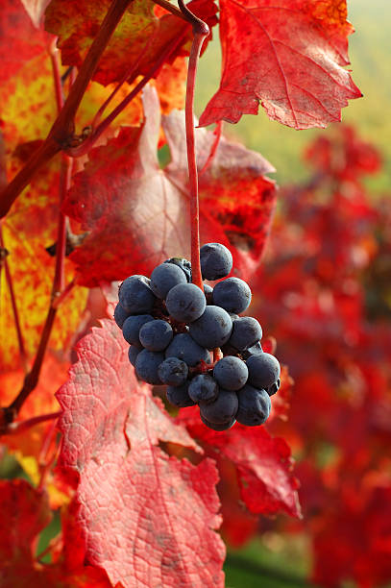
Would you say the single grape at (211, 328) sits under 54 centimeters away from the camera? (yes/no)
Yes

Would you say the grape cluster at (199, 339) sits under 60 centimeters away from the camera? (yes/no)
Yes

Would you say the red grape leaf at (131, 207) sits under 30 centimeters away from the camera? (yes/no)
No

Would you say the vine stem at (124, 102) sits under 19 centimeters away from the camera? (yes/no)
No

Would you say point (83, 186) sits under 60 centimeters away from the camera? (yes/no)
Yes

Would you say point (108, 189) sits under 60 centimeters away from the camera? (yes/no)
Yes

